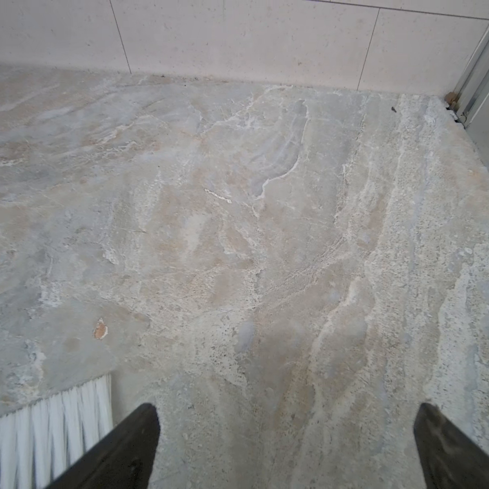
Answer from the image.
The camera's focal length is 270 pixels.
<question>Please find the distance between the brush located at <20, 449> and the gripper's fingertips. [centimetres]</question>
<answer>13.5</answer>
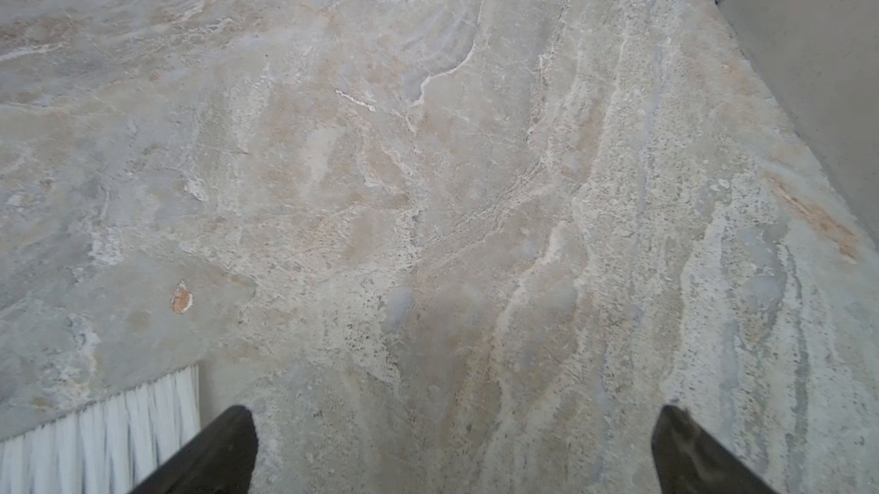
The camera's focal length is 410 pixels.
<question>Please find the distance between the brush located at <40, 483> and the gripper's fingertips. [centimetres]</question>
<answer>13.8</answer>
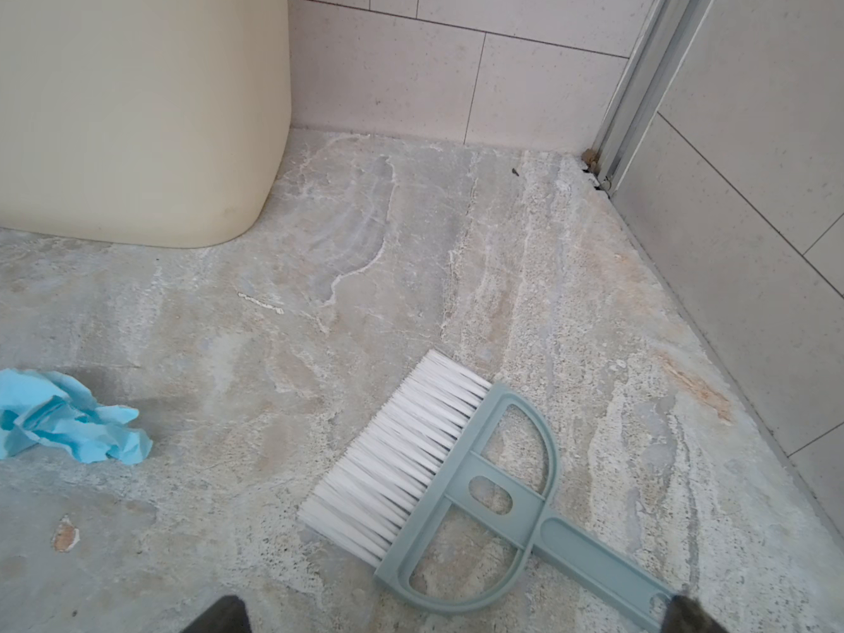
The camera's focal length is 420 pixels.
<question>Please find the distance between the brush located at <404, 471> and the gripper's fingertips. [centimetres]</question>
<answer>10.1</answer>
